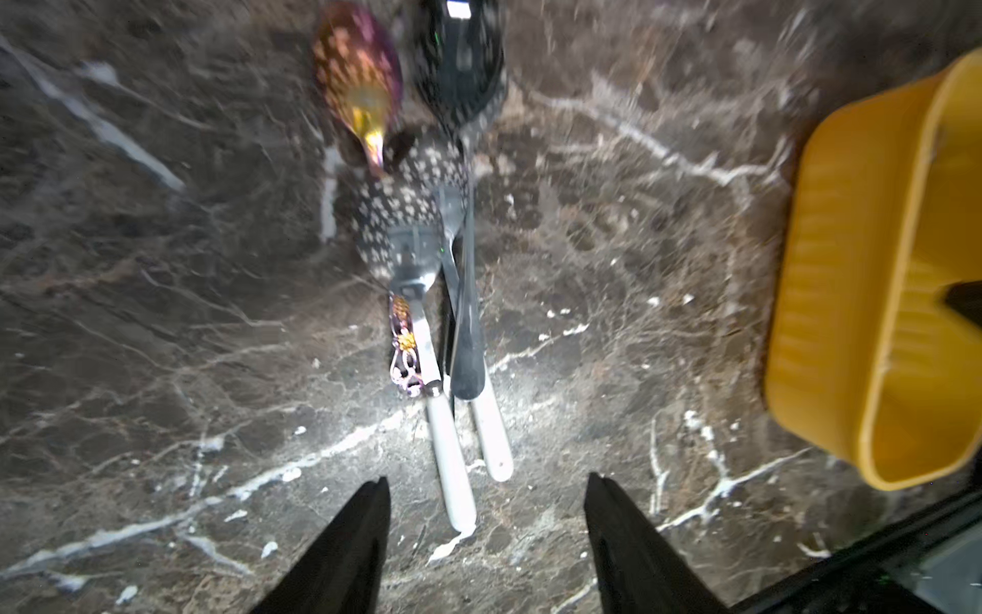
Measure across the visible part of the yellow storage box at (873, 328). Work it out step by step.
Actual span ~ 22.3 cm
Edge pixels: (873, 97), (873, 485)
Apparent span = 485 - 97 = 388 px
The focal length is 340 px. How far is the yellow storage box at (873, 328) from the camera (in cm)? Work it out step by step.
Depth = focal length * actual span / apparent span = 340 * 22.3 / 388 = 19.5 cm
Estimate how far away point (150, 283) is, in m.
0.137
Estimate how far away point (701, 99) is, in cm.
21.2
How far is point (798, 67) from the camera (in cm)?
23.4
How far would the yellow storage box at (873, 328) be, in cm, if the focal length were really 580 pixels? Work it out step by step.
Depth = focal length * actual span / apparent span = 580 * 22.3 / 388 = 33.3 cm
